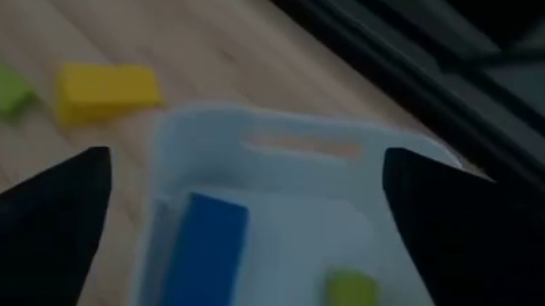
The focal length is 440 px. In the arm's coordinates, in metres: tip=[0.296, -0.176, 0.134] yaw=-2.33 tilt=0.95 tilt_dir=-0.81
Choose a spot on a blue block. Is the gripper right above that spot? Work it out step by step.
Blue block: pixel (201, 243)
Spot straight below the gripper: (213, 263)
Gap right in the image ~ -0.005 m
Gap up in the image ~ 0.009 m
Image right, in the arm's axes = (cos(yaw), sin(yaw)) = (cos(-2.33), sin(-2.33)) = (-0.688, -0.725)
Image up, in the arm's axes = (-sin(yaw), cos(yaw)) = (0.725, -0.688)
Move = gap right * image right + gap up * image up = -0.005 * (-0.688, -0.725) + 0.009 * (0.725, -0.688) = (0.010, -0.003) m
Goal = tip + move = (0.296, -0.176) + (0.010, -0.003) = (0.306, -0.179) m
Length of the move = sqrt(0.010**2 + (-0.003)**2) = 0.010 m
Lined up (within 0.02 m)? 0.010 < 0.02, so yes
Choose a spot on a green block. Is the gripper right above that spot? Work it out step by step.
Green block: pixel (350, 299)
Spot straight below the gripper: (213, 263)
Gap right in the image ~ 0.071 m
Gap up in the image ~ -0.011 m
Image right, in the arm's axes = (cos(yaw), sin(yaw)) = (cos(-2.33), sin(-2.33)) = (-0.688, -0.725)
Image up, in the arm's axes = (-sin(yaw), cos(yaw)) = (0.725, -0.688)
Move = gap right * image right + gap up * image up = 0.071 * (-0.688, -0.725) + (-0.011) * (0.725, -0.688) = (-0.057, -0.044) m
Goal = tip + move = (0.296, -0.176) + (-0.057, -0.044) = (0.239, -0.220) m
Length of the move = sqrt((-0.057)**2 + (-0.044)**2) = 0.072 m
Lined up (within 0.02 m)? 0.072 >= 0.02, so no
